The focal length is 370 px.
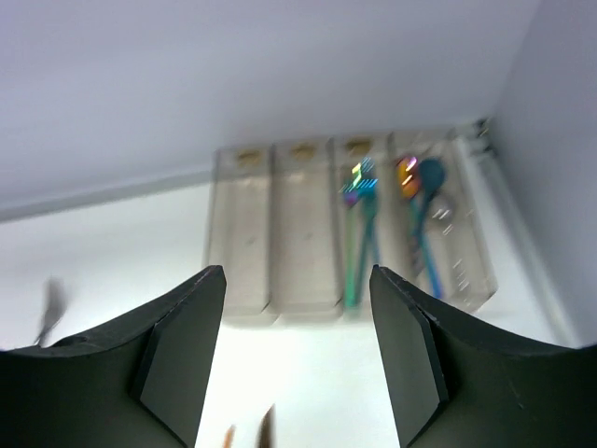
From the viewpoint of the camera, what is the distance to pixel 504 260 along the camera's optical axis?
44.1 cm

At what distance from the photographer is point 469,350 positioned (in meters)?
0.062

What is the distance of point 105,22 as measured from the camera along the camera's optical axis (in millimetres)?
367

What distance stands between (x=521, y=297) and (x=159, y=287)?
44.8 centimetres

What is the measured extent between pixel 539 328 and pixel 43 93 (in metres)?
0.627

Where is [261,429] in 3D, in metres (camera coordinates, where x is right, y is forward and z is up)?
(-0.036, 0.393, -0.223)

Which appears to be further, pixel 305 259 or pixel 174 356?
pixel 305 259

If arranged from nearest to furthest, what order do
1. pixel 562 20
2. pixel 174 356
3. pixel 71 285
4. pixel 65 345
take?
pixel 65 345
pixel 174 356
pixel 562 20
pixel 71 285

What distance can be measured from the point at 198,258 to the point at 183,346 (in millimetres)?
418

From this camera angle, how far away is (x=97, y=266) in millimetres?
521

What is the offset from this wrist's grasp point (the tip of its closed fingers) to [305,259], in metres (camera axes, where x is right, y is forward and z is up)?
(0.013, 0.331, -0.027)

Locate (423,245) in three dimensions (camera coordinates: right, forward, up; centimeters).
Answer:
(16.0, 46.0, -2.9)

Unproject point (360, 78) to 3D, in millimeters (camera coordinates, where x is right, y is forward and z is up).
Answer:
(83, 467, 183)

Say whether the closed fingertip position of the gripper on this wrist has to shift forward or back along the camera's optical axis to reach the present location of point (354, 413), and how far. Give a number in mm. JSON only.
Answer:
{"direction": "forward", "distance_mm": 239}

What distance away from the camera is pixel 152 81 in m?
0.433

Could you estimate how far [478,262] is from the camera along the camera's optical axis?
1.445 feet

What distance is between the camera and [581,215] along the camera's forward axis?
0.390 m

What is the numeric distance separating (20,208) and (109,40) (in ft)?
1.214

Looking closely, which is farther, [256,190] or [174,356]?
[256,190]

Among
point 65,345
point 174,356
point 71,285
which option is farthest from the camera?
point 71,285

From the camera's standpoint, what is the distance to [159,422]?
83 millimetres

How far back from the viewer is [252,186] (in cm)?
54.8

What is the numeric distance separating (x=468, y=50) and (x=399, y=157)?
0.153 meters

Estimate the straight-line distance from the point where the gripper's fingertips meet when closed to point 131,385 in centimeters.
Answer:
8.5

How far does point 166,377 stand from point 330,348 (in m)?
0.359

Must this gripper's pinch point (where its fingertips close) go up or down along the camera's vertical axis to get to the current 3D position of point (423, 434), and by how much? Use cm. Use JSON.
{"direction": "down", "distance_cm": 2.9}

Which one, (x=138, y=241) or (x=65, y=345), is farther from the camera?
(x=138, y=241)
